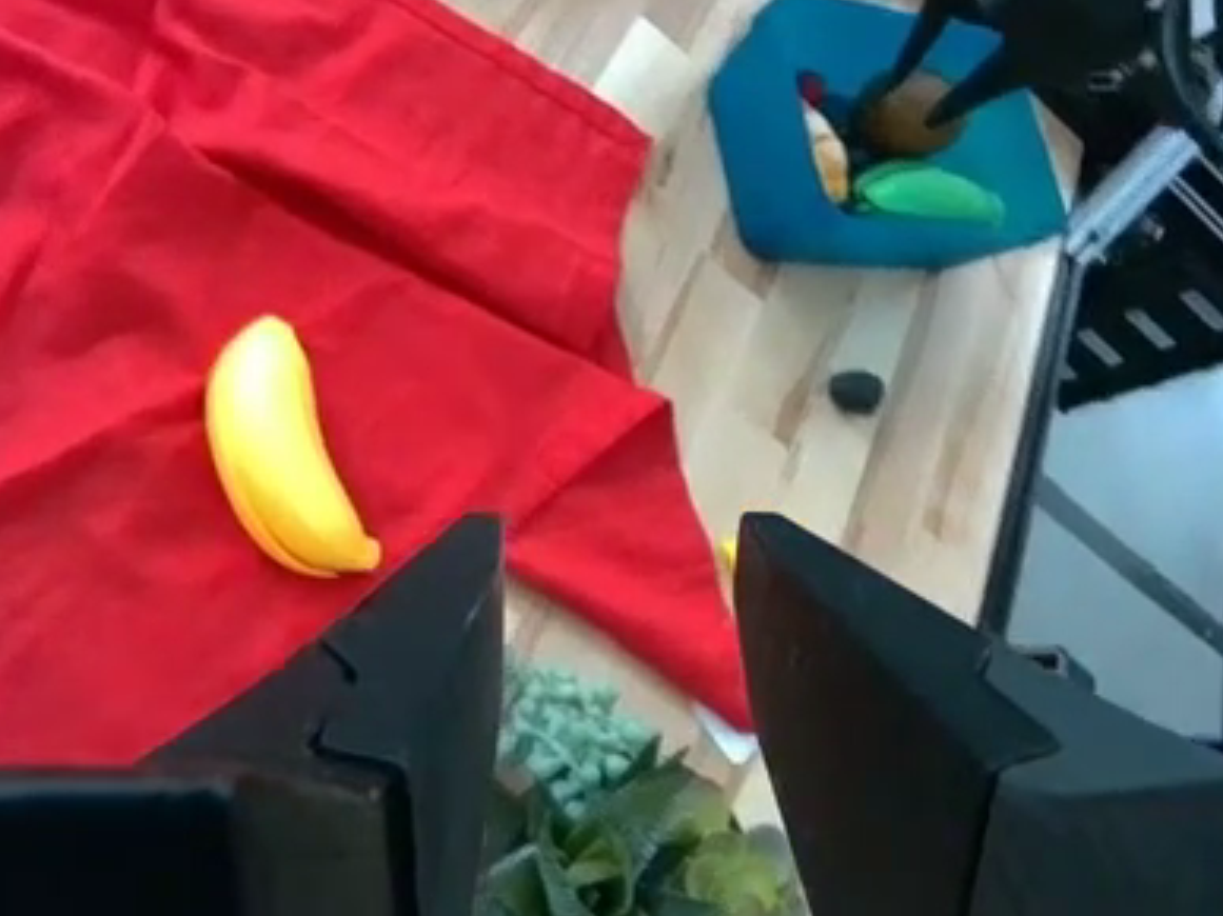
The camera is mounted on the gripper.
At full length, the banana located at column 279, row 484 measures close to 9.0 centimetres.
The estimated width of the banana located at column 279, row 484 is 3.5 centimetres.
